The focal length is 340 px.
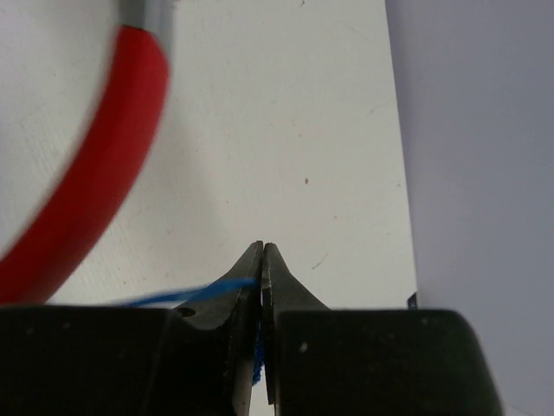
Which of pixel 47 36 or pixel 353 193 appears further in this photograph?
pixel 353 193

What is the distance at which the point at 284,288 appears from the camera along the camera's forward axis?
0.305 ft

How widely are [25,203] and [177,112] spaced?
5.57 inches

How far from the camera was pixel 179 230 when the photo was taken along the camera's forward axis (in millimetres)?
323

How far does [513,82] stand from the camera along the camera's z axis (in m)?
0.404

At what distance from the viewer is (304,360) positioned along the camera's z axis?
30 millimetres

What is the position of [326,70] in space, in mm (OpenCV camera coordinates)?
(62, -179, 425)

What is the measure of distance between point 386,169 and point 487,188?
0.141 m

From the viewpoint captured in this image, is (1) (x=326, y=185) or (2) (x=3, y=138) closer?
(2) (x=3, y=138)

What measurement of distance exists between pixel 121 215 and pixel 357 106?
0.338 meters

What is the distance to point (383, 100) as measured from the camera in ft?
1.648

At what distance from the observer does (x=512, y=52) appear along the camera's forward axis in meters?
0.395

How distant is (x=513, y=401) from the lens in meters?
0.557

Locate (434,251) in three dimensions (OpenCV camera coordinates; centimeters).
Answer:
(26.6, 6.5, 57.2)

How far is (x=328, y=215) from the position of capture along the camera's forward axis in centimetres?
45.2

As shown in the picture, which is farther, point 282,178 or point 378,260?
point 378,260

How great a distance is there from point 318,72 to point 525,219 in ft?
1.103

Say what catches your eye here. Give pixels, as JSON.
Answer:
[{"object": "blue cable", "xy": [173, 296]}, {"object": "headband", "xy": [95, 173]}]
